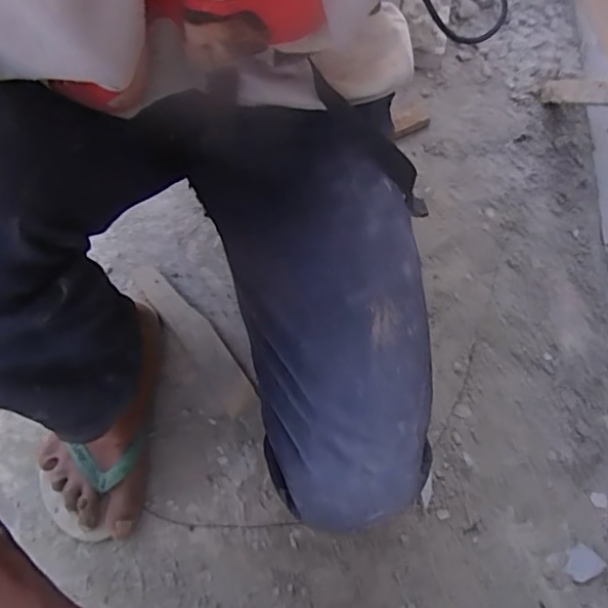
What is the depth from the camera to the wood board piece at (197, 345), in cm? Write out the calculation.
Opposite edges: (147, 267), (245, 408)
Physical size parallel to the image plane: about 20.5 cm
Size in pixels = sqrt((245 - 147)^2 + (408 - 267)^2) = 172 px
Focal length: about 590 px
Depth = focal length * physical size / size in pixels = 590 * 20.5 / 172 = 70.3 cm
